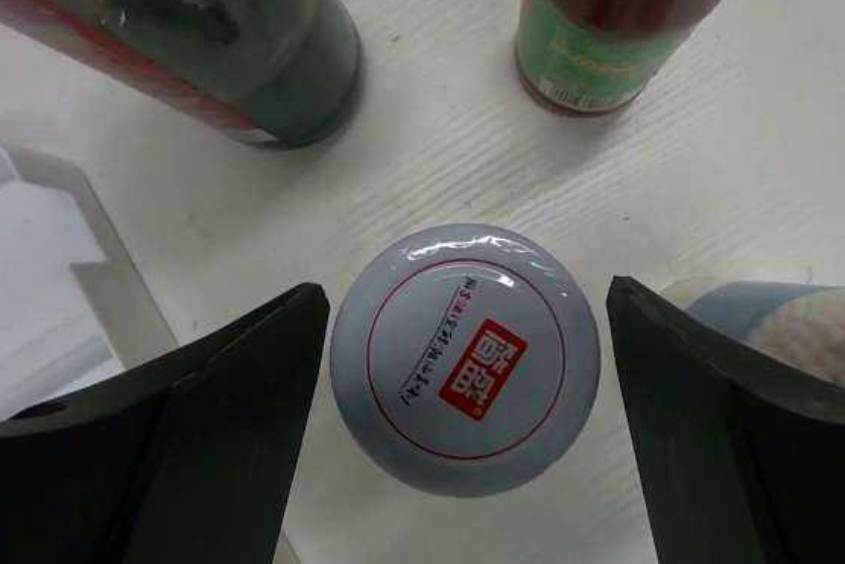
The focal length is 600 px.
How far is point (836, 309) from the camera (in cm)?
12.0
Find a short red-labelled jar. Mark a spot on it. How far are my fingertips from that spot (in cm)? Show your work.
Where the fingertips would meet: at (465, 294), depth ≈ 14.9 cm
Short red-labelled jar: at (465, 356), depth ≈ 12.7 cm
Forward = object depth - fingertip depth = 12.7 - 14.9 = -2.2 cm
Right of the fingertips ≈ 0.1 cm
Down from the fingertips ≈ 1.0 cm
Total distance = √(forward² + right² + down²) = √((-2.2)² + 0.1² + 1.0²) = 2.4 cm
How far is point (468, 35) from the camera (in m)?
0.24
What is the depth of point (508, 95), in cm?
23.5
